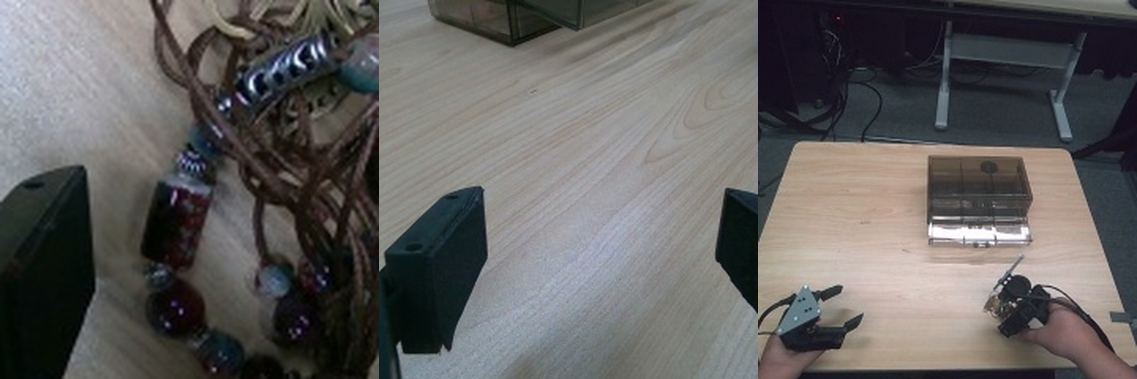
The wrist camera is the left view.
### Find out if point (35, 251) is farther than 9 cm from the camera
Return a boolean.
False

